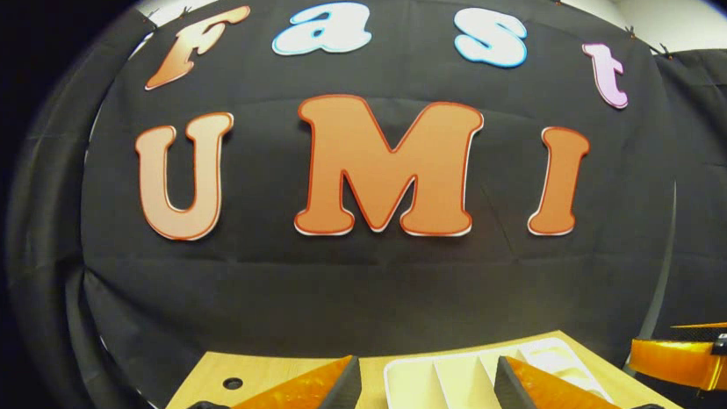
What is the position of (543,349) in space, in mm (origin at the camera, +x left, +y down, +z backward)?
(-322, 296, -368)

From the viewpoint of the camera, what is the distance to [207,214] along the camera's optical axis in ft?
1.936

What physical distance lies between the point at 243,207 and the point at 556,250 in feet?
2.512

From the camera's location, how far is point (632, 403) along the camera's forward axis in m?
0.218

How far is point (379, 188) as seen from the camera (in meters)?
0.565

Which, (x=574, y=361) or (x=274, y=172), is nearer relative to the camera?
(x=574, y=361)

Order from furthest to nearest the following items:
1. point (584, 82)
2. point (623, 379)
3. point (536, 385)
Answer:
point (584, 82)
point (623, 379)
point (536, 385)

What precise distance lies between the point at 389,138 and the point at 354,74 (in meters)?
0.183

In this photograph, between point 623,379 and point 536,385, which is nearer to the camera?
point 536,385

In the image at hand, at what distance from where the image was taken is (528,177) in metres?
0.563

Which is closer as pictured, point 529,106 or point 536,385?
point 536,385

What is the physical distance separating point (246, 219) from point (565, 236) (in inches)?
30.60

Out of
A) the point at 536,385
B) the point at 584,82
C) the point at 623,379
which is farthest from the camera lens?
the point at 584,82

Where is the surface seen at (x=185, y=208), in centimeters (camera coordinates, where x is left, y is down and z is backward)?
(43.9, -1.2, -59.1)

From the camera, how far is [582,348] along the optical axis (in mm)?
478

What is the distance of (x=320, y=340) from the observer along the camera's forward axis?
0.635 m

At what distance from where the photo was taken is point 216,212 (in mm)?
588

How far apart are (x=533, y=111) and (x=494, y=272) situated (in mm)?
456

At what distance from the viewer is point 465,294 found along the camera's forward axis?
0.606 metres

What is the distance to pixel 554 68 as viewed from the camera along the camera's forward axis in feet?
1.755

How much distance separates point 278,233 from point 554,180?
654 millimetres

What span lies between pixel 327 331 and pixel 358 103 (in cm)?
59.7

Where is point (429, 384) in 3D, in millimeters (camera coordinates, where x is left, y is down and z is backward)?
(-104, 362, -392)
